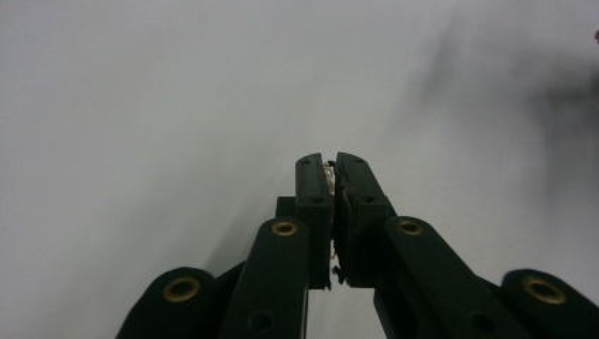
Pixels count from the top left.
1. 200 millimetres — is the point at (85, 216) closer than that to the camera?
yes
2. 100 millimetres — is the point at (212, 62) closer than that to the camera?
no
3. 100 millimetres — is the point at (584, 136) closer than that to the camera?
no
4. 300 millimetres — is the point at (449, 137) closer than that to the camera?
yes
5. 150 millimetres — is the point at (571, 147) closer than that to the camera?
no
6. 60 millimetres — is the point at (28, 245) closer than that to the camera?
no
